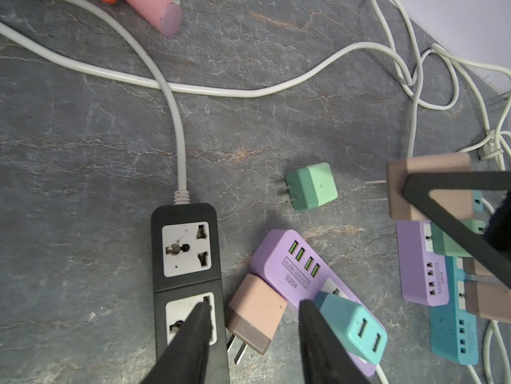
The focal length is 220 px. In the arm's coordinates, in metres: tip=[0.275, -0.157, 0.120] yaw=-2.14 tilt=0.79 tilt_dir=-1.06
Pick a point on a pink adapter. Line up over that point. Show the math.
Pink adapter: at (255, 315)
Where the gripper would land: (203, 284)
Error right in the image: about 0.044 m
Error up in the image: about -0.026 m
Image right, in the arm's axes = (cos(yaw), sin(yaw)) = (cos(-2.14), sin(-2.14)) = (-0.539, -0.842)
Image up, in the arm's axes = (-sin(yaw), cos(yaw)) = (0.842, -0.539)
Move = error right * image right + error up * image up = 0.044 * (-0.539, -0.842) + (-0.026) * (0.842, -0.539) = (-0.046, -0.023) m
Target = tip + move = (0.275, -0.157) + (-0.046, -0.023) = (0.229, -0.180) m
Distance to move = sqrt((-0.046)^2 + (-0.023)^2) = 0.051 m
Lined up to begin with (within 0.02 m)? 0.051 >= 0.02, so no
